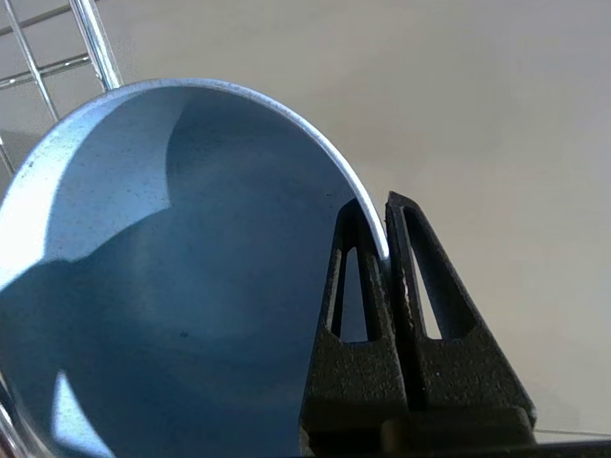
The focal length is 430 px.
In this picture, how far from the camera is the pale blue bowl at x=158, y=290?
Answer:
~17.9 centimetres
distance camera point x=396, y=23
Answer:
~21.1 centimetres
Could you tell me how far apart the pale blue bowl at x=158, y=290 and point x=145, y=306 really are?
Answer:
~0.8 centimetres
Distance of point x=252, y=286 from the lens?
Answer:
~17.5 centimetres
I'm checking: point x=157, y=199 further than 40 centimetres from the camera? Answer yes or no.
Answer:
No
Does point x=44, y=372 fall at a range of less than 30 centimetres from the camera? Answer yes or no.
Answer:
Yes
